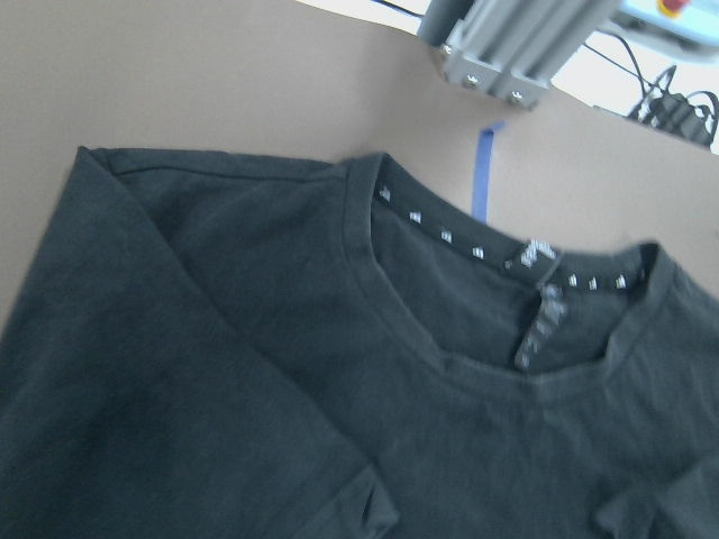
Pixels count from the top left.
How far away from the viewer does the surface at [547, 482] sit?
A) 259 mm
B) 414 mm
A) 259 mm
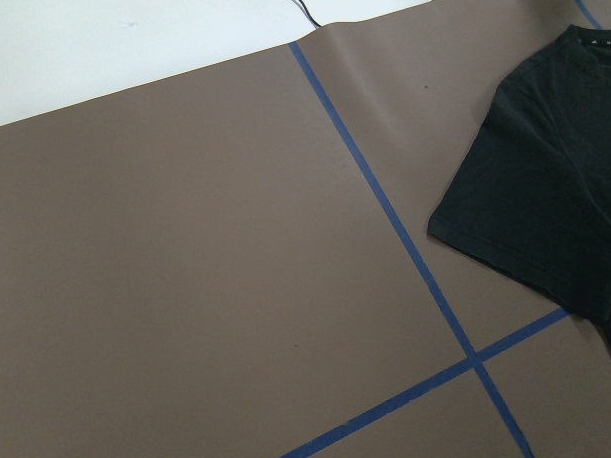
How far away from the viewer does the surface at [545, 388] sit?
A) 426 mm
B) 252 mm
A) 426 mm
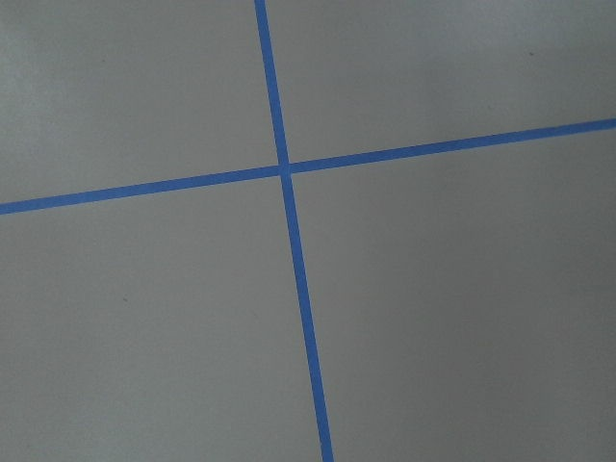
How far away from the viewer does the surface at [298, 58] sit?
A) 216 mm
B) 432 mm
B) 432 mm
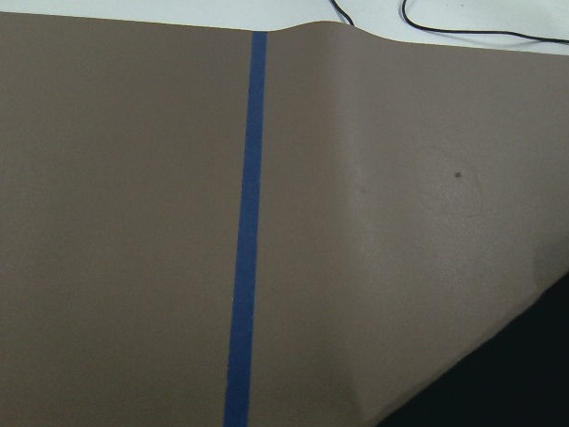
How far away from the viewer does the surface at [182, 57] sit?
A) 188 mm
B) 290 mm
B) 290 mm
